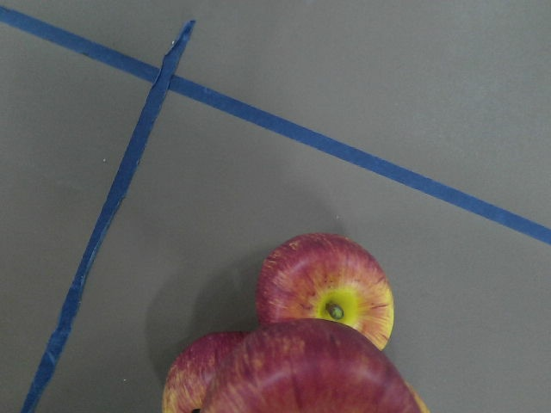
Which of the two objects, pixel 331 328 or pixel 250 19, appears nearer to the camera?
pixel 331 328

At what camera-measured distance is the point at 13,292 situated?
0.783 feet

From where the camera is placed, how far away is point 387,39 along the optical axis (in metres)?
0.259

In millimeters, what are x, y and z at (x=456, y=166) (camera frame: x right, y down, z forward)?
(119, -27, 263)

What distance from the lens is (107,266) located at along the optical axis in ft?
0.798

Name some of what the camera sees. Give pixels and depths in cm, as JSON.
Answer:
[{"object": "table apple", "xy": [327, 288], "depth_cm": 19.3}]

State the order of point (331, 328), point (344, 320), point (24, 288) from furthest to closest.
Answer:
1. point (24, 288)
2. point (344, 320)
3. point (331, 328)

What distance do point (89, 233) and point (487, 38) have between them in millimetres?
285

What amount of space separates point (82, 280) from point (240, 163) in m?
0.119

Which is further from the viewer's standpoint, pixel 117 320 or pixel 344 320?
pixel 117 320

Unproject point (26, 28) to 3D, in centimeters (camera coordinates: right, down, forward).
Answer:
(-15.1, -10.9, 24.0)

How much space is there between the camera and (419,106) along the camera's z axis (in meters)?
0.261

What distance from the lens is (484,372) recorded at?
0.868ft

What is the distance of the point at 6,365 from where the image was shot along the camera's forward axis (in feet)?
0.780

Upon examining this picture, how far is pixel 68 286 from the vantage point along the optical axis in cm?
24.1

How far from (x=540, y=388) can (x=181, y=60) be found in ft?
1.049

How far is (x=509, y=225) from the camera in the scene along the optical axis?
0.266 meters

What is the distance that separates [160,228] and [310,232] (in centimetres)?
9.3
